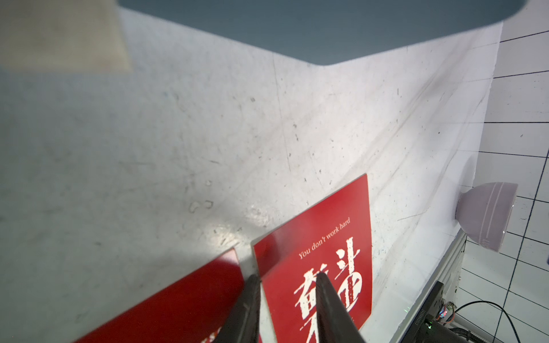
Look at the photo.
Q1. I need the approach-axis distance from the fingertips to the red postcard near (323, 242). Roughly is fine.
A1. Close to 0.03 m.

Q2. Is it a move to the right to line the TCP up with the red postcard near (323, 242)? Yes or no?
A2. yes

